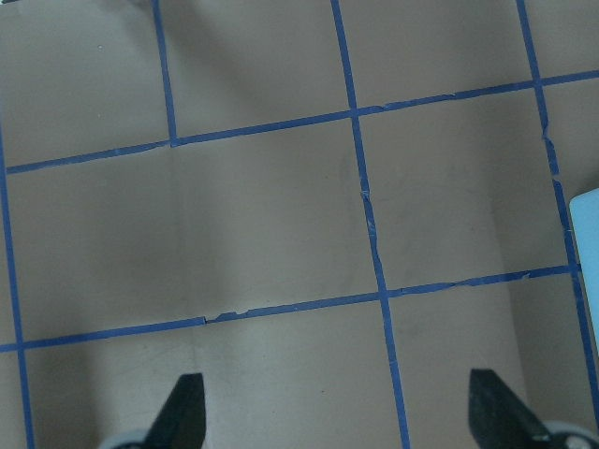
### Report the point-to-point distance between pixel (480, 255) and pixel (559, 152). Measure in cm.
Estimated: 16.5 cm.

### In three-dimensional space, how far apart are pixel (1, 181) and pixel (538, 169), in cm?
Best guess: 71.4 cm.

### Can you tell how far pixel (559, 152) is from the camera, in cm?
54.8 cm from the camera.

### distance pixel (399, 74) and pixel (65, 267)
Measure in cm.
Estimated: 51.0 cm.

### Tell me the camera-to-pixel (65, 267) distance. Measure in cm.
I'd estimate 58.3 cm.

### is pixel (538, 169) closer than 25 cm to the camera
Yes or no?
No

